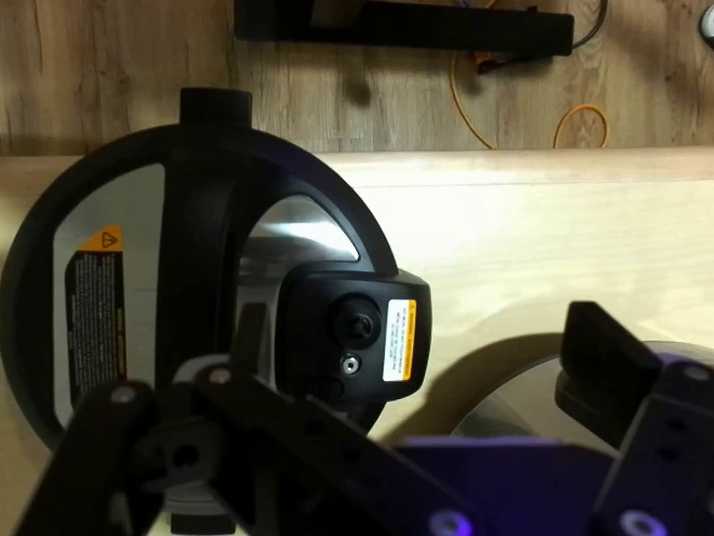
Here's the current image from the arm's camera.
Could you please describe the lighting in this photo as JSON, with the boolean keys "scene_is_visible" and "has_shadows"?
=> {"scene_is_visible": true, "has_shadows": true}
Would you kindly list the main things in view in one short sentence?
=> In view are a round black and silver appliance lid with warning labels, part of another round silvery object, a pale wooden surface, a wood-look floor, an orange cable, and the dark gripper.
Depth-wise, which is further back, pixel (x=94, y=46) or the point at (x=583, y=238)?
=> Pixel (x=94, y=46).
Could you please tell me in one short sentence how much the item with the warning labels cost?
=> I'm sorry, but I can't tell its price from this photo.
